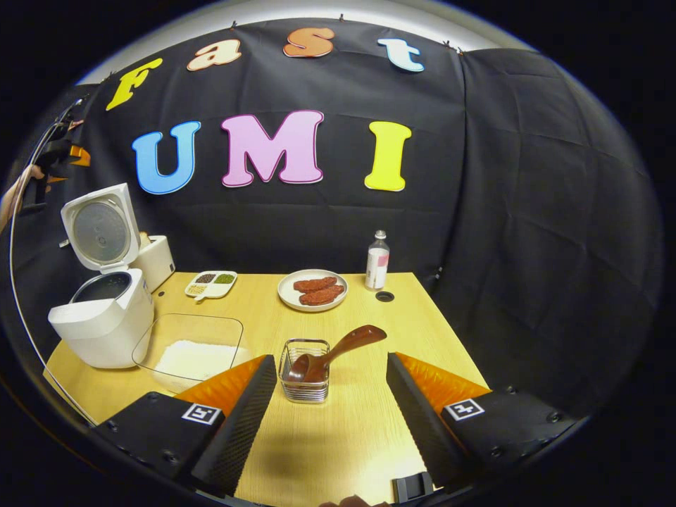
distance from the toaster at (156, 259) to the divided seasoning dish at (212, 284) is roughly 241 mm
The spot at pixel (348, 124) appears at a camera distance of 664 mm.
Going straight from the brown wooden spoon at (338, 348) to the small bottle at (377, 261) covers 383 mm.
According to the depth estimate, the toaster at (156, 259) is 586 mm from the camera.
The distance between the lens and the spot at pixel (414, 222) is 857 mm.
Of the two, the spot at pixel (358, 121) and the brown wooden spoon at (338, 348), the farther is the spot at pixel (358, 121).
